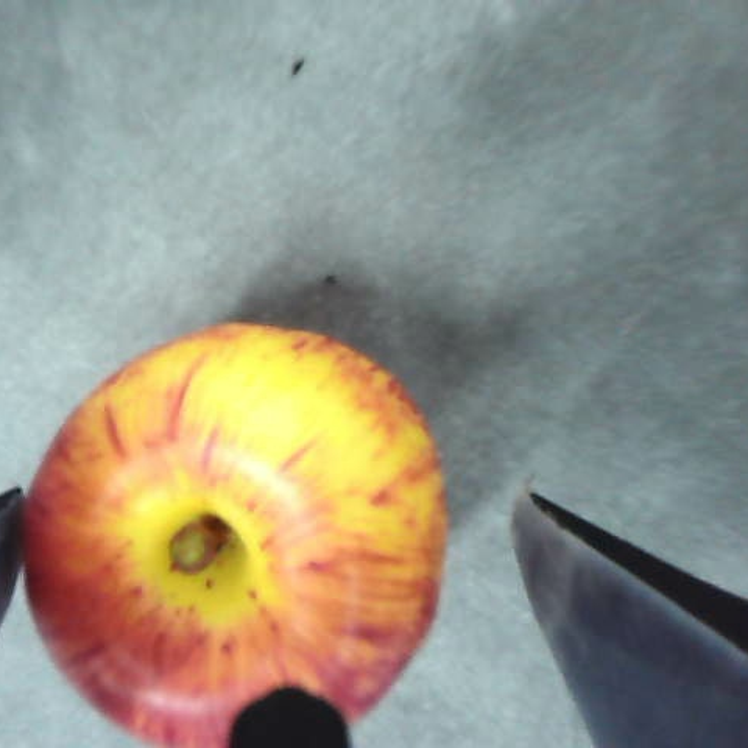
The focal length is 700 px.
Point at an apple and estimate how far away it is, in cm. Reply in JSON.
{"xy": [237, 505], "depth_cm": 9.8}
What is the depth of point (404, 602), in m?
0.100
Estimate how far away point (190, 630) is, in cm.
10.2
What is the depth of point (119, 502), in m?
0.102
